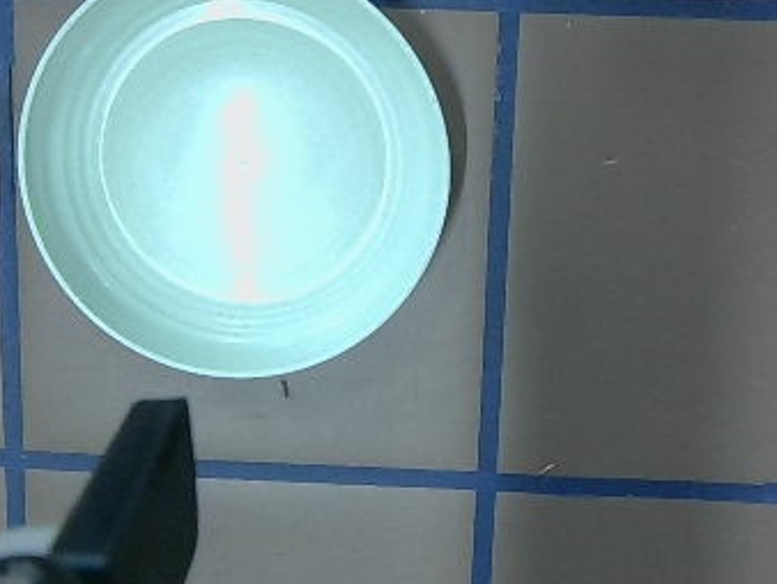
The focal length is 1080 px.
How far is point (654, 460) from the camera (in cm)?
53.4
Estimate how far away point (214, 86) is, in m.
0.504
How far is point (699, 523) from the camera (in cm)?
53.8
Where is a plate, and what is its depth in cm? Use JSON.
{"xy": [231, 162], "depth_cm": 51.0}
